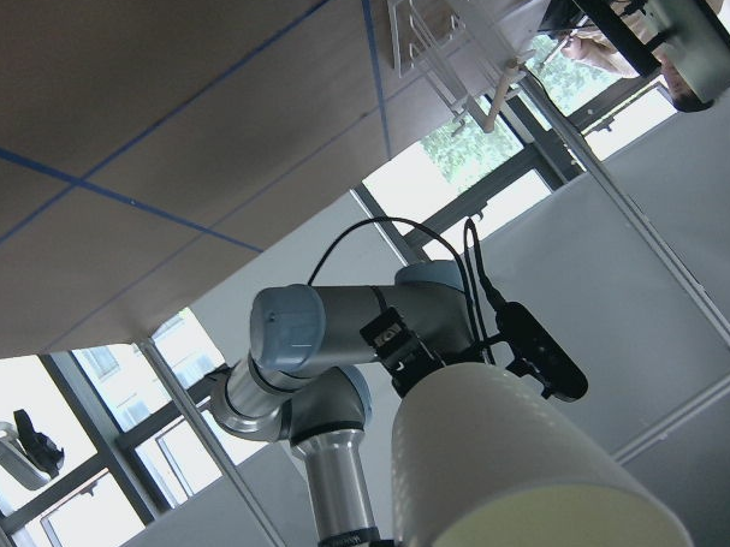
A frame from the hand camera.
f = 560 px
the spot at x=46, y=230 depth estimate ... 67.7 cm
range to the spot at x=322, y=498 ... 73.9 cm
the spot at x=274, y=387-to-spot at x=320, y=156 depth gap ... 43.4 cm
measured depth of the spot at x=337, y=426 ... 76.6 cm
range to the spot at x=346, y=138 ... 107.5 cm
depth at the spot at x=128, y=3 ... 45.4 cm
